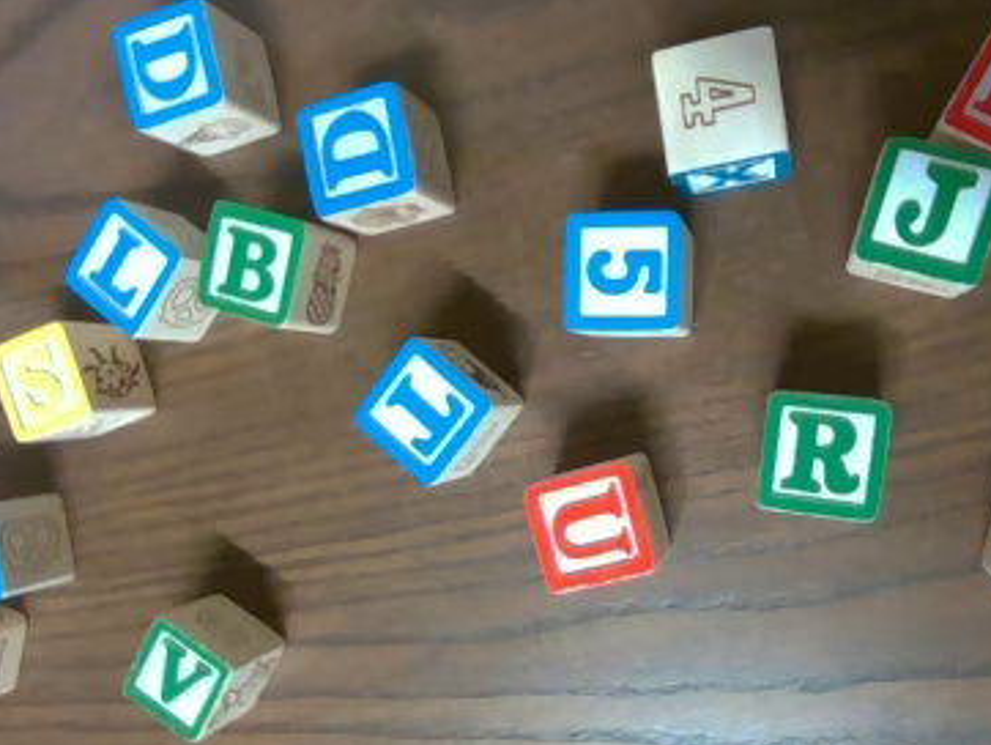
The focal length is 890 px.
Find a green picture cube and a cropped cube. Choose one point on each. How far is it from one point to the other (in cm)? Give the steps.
Green picture cube: at (825, 431), depth: about 21.9 cm
Cropped cube: at (370, 130), depth: about 23.5 cm
Difference in the image plane: about 14.2 cm
Depth difference = 23.5 - 21.9 = 1.6 cm
Straight-line distance = sqrt(difference in the image plane^2 + depth difference^2) = sqrt(14.2^2 + 1.6^2) = 14.3 cm
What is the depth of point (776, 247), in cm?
24.6
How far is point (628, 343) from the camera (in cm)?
25.7
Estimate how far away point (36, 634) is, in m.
0.313
